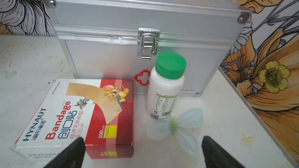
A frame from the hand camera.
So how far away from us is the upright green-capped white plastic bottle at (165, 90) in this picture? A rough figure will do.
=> About 16 cm.
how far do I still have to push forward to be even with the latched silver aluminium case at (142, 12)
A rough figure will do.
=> 10 cm forward.
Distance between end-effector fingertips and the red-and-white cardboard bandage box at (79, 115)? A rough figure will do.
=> 11 cm away.
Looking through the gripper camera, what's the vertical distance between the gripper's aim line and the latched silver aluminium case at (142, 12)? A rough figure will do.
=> Shift 9 cm up to line up.
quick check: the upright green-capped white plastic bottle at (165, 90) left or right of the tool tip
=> Right, I think.
